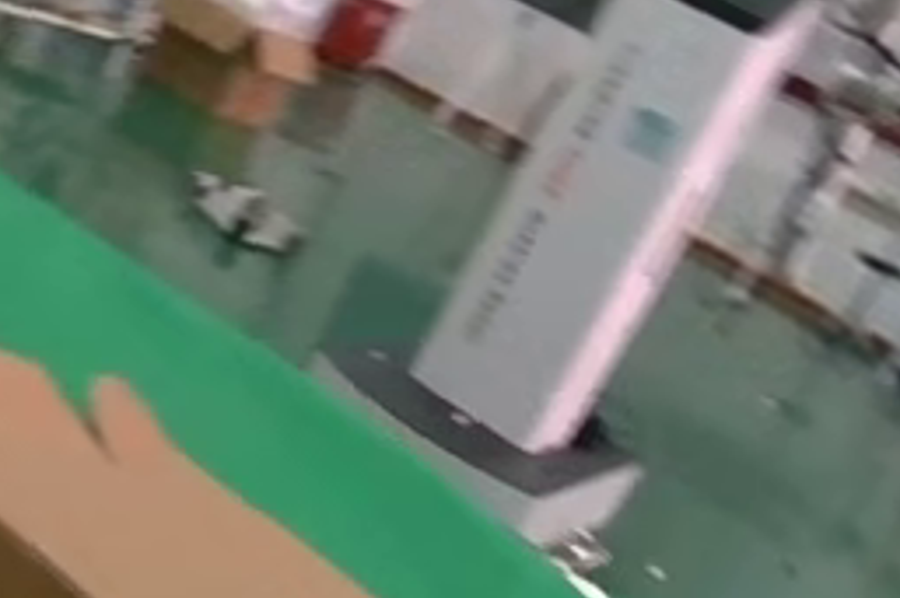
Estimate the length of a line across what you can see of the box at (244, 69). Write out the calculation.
True span ≈ 60.4 cm
Edges: (163, 27), (293, 95)
Span in pixels = √((293 - 163)² + (95 - 27)²) = 147 px
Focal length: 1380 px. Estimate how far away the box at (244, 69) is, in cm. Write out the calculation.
Depth = focal length · true span / span in pixels = 1380 · 60.4 / 147 = 567.0 cm
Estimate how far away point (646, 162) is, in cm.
239.7
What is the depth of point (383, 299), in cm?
412.3
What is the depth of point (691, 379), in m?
4.945
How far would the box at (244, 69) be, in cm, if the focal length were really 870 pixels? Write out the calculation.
Depth = focal length · true span / span in pixels = 870 · 60.4 / 147 = 357.5 cm
